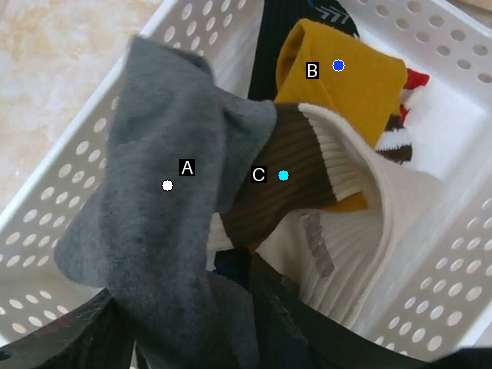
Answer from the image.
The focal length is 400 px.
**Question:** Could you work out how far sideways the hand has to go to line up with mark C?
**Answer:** 4.2 centimeters to the right.

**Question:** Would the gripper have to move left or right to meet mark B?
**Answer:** Right.

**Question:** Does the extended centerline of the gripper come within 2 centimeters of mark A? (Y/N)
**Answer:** N.

